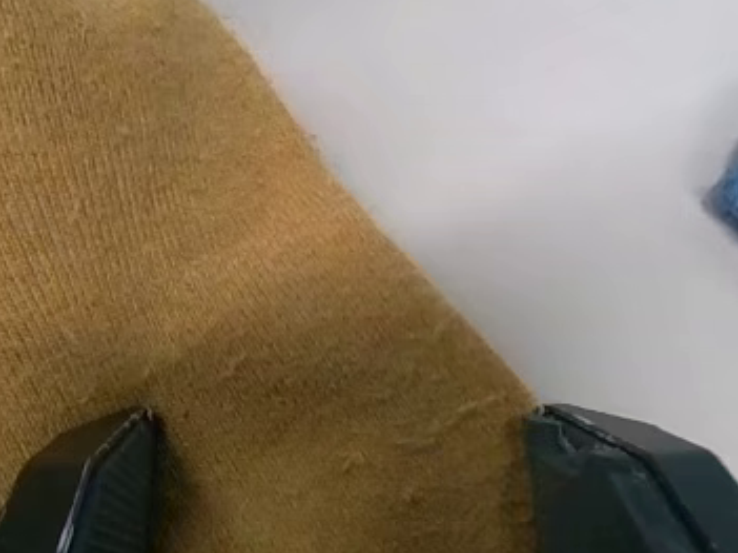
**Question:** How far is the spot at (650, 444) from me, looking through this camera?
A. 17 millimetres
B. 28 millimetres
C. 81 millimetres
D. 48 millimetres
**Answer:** C

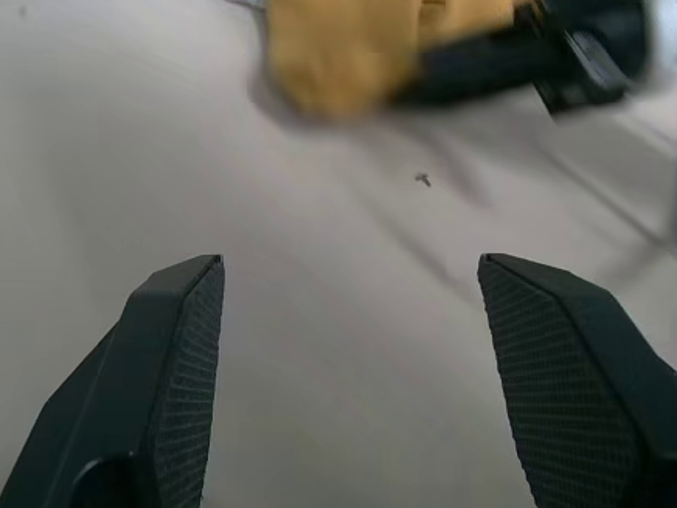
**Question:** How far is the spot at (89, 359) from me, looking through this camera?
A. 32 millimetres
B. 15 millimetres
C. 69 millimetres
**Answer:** C

